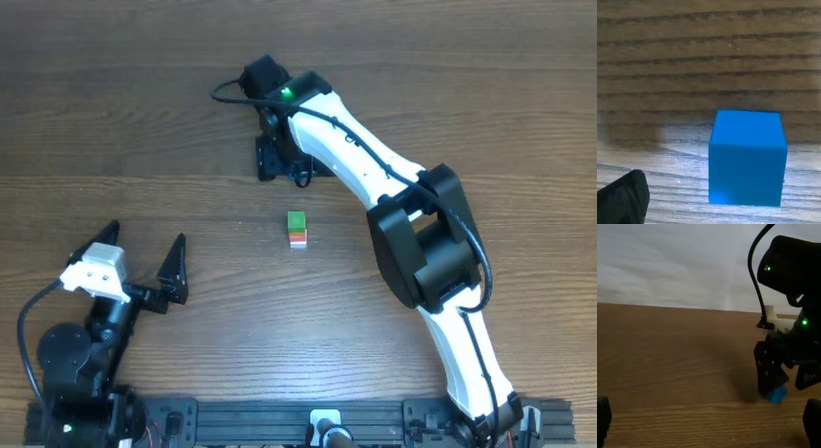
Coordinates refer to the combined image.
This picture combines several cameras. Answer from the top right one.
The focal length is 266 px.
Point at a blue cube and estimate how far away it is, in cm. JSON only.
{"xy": [747, 159], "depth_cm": 8.8}
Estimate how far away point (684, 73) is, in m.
0.105
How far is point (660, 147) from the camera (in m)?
0.118
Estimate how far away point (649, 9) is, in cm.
9.7
